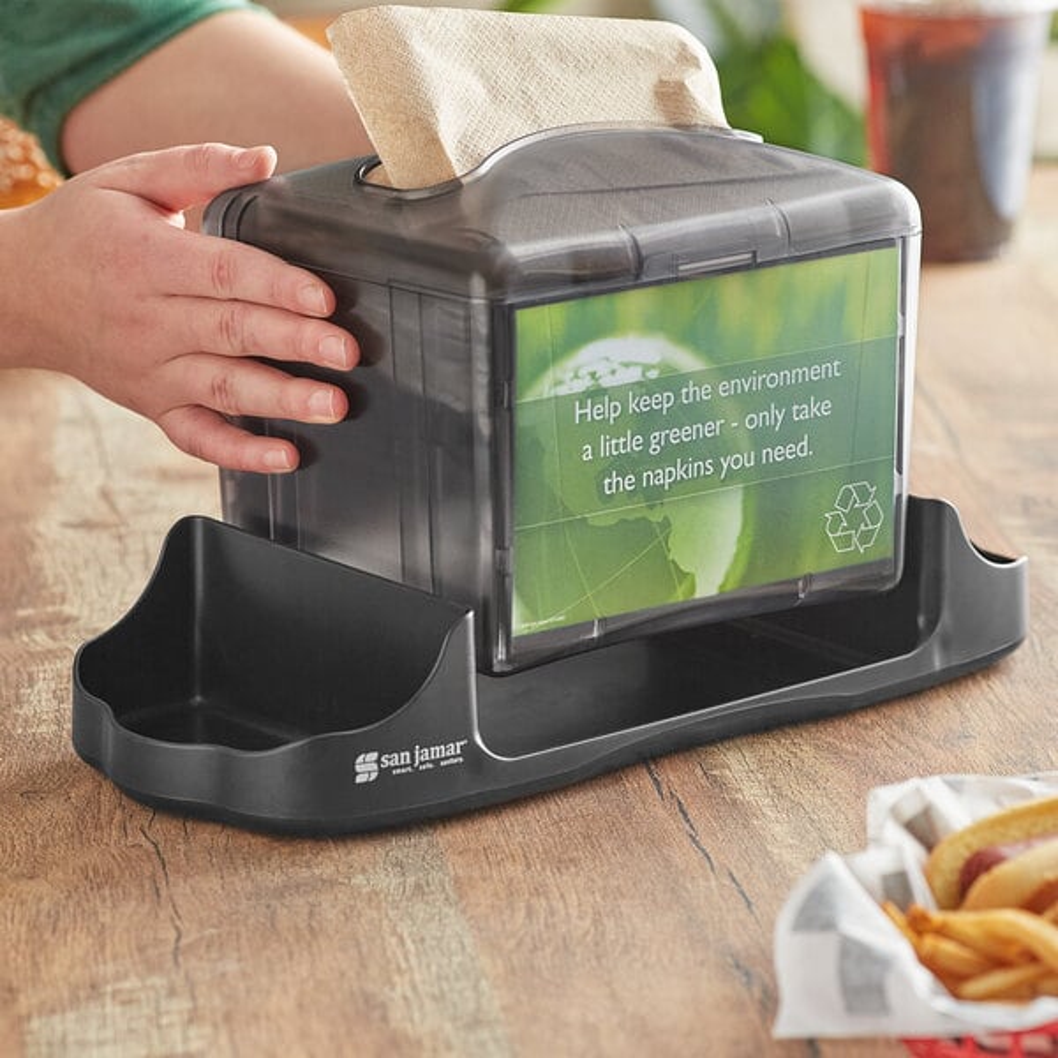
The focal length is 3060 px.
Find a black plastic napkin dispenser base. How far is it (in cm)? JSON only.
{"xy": [462, 737], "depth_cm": 110.5}
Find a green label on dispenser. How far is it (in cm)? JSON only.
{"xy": [702, 438], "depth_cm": 112.5}
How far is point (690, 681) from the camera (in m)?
1.216
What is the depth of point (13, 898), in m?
1.071
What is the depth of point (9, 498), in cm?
151.1
